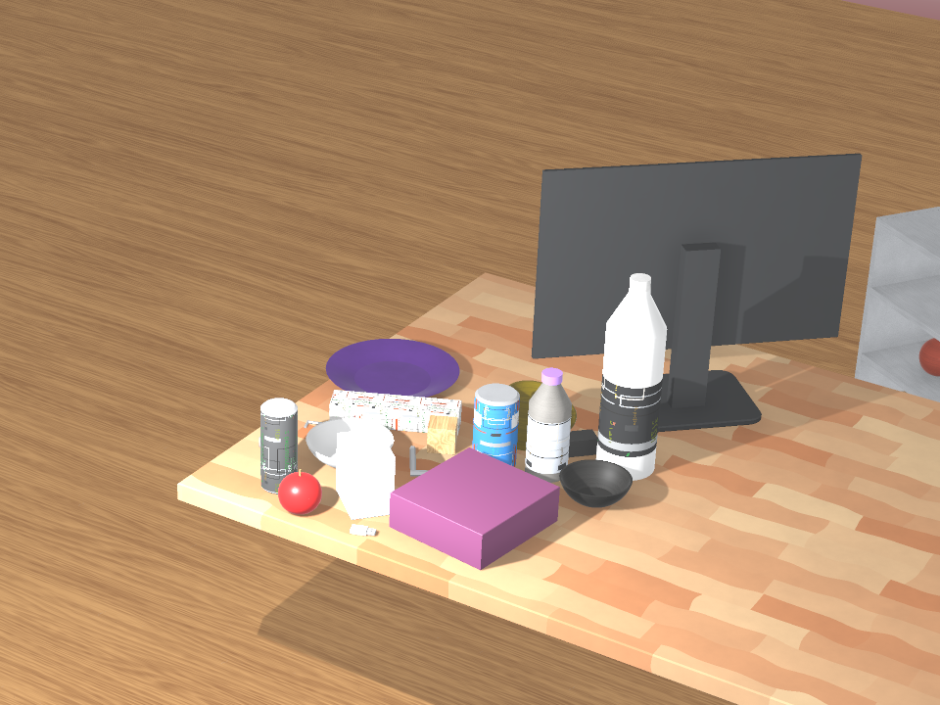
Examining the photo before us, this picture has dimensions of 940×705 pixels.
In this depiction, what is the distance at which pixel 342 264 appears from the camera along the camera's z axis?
5359mm

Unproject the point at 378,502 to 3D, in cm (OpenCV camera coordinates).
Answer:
(-13.0, 21.3, 304.0)

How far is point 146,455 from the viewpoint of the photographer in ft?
14.695

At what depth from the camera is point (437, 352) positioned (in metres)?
3.471

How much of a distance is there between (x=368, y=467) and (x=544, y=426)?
0.908 feet

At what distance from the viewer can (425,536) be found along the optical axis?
2984 mm

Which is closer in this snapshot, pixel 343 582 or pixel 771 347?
pixel 343 582

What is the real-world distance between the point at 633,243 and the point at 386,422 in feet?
1.520

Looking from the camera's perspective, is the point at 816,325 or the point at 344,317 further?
the point at 344,317

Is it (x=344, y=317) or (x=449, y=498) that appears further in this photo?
(x=344, y=317)

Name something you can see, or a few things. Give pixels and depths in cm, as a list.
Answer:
- can [278,442]: 305.0 cm
- block [583,443]: 321.6 cm

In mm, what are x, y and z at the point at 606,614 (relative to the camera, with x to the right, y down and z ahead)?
(182, 349, 2854)

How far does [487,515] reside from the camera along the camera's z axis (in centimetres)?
295.6

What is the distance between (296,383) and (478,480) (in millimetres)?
1800

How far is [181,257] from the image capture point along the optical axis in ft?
17.592

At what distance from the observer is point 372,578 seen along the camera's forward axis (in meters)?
4.101

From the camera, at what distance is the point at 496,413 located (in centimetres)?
311.7

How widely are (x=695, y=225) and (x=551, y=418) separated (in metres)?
0.390
